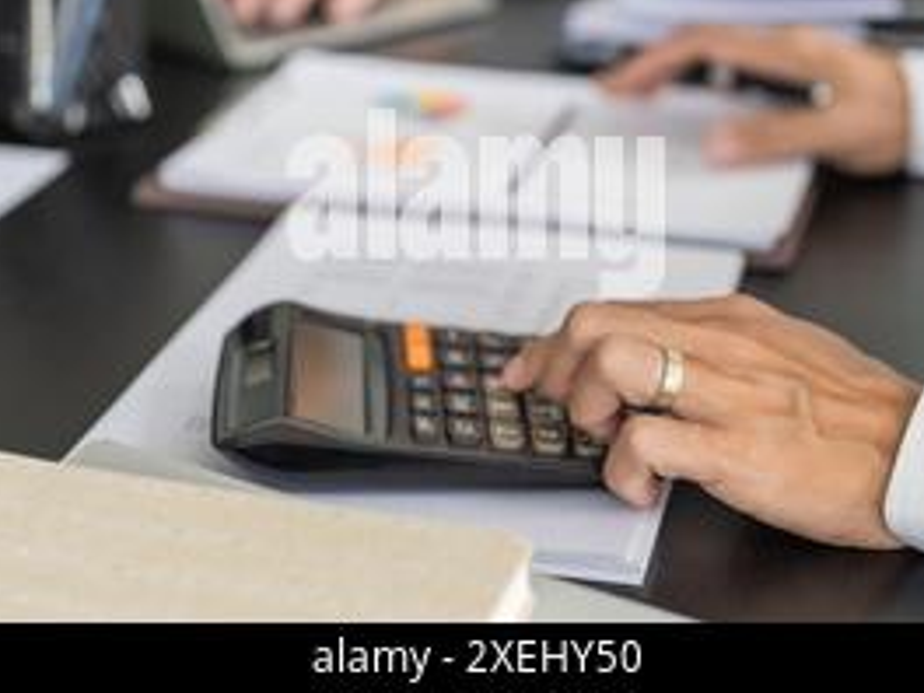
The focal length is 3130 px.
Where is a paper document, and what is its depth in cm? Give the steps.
Pixel: (428, 299)
Endpoints: (162, 355), (729, 292)
Size in the image = √((729 − 162)² + (355 − 292)²) = 570 px
Actual size ≈ 23.9 cm
Distance = focal length × actual size / size in the image = 3130 × 23.9 / 570 = 131.2 cm
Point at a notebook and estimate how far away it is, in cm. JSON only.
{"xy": [169, 554], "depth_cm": 102.3}
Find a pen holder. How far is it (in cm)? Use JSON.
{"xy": [61, 47], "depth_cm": 151.9}
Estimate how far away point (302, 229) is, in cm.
139.9
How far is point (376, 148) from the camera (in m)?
1.490
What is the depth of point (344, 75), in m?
1.609
